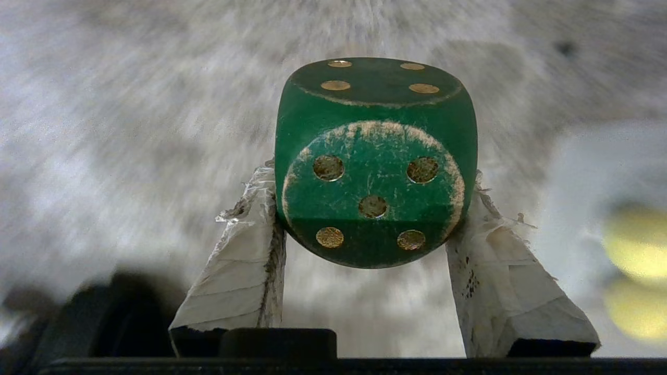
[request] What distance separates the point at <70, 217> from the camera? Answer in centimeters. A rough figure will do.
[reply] ~38 centimeters
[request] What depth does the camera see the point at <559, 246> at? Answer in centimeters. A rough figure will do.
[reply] ~36 centimeters
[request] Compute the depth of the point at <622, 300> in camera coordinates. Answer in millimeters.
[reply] ~375 millimeters
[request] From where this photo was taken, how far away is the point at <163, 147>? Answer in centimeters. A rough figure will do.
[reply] ~32 centimeters
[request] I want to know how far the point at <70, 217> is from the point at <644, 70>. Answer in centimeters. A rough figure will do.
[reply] ~58 centimeters
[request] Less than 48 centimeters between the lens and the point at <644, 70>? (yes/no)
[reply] Yes
